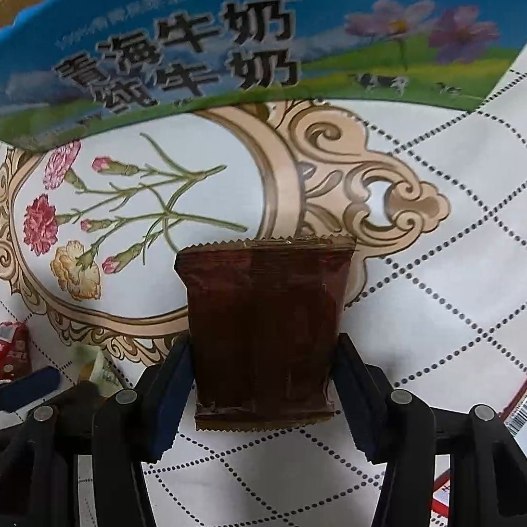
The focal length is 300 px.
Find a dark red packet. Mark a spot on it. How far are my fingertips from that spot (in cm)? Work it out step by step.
Where the fingertips would meet: at (261, 344), depth ~ 12.9 cm
Dark red packet: at (265, 303), depth ~ 10.3 cm
Ahead = object depth - fingertip depth = 10.3 - 12.9 = -2.6 cm
Right of the fingertips ~ 0.1 cm
Down from the fingertips ~ -2.2 cm
Total distance = sqrt(ahead**2 + right**2 + down**2) = sqrt((-2.6)**2 + 0.1**2 + (-2.2)**2) = 3.4 cm
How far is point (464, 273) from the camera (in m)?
0.13
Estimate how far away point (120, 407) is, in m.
0.07
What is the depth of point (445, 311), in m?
0.14
